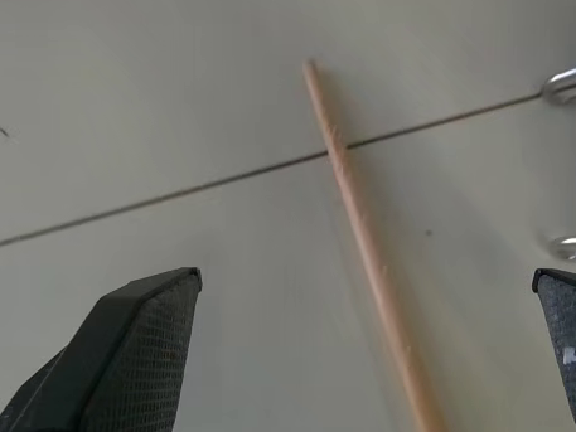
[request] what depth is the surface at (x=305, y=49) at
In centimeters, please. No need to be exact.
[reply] 17 centimeters.
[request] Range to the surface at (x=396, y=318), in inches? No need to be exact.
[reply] It's about 5 inches away.
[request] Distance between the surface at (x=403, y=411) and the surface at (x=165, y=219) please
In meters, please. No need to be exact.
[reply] It's about 0.09 meters.
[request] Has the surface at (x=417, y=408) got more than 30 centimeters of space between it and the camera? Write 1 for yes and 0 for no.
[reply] 0
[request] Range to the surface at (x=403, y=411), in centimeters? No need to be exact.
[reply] Somewhere near 13 centimeters.
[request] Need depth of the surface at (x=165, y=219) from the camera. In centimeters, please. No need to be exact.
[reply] 15 centimeters or so.
